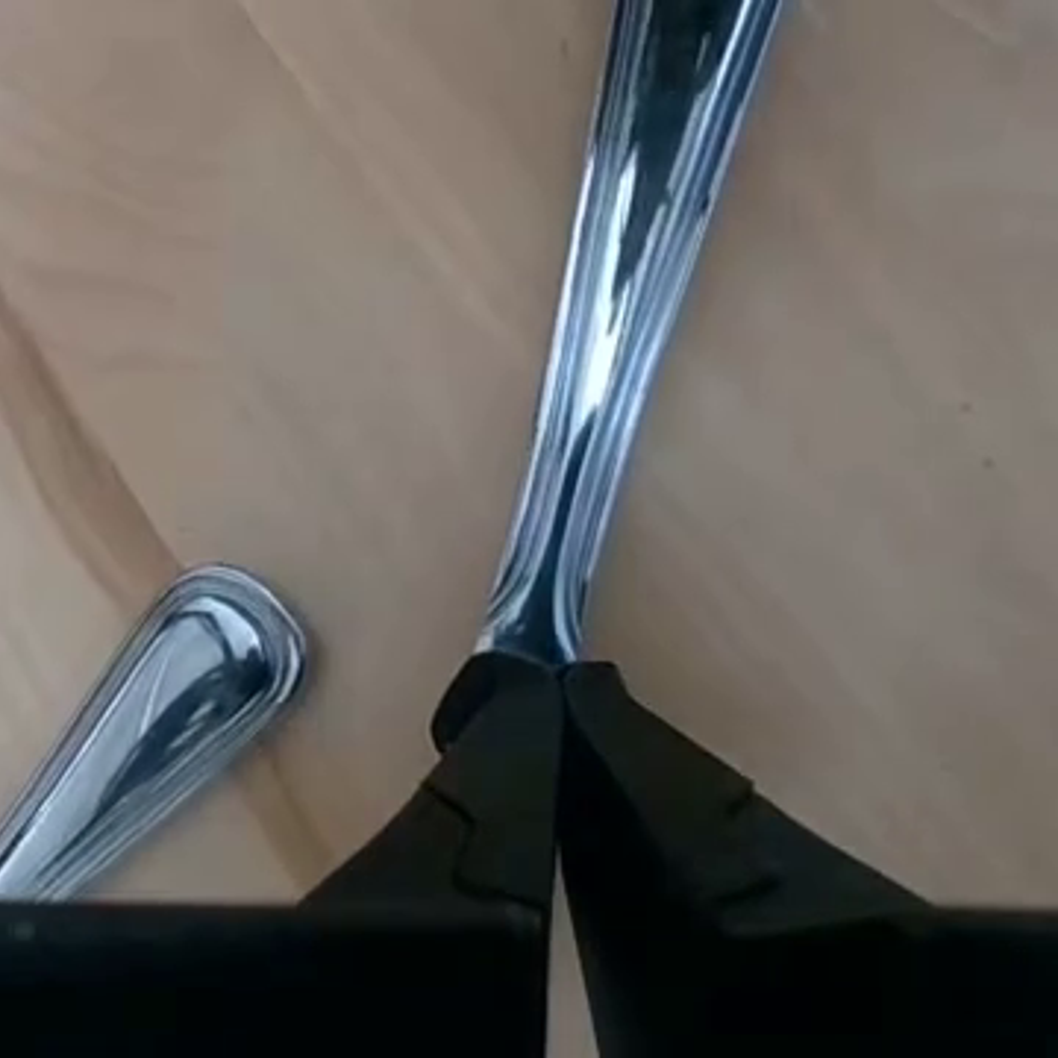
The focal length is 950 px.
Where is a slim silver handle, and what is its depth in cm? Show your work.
Position in the image: (201, 680)
Endpoints: (75, 717), (180, 802)
Span in pixels = √((180 − 75)² + (802 − 717)²) = 135 px
Actual span ≈ 1.7 cm
Distance = focal length × actual span ÷ span in pixels = 950 × 1.7 ÷ 135 = 12.0 cm
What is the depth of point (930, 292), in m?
0.108
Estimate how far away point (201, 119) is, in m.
0.120
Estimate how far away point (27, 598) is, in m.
0.117
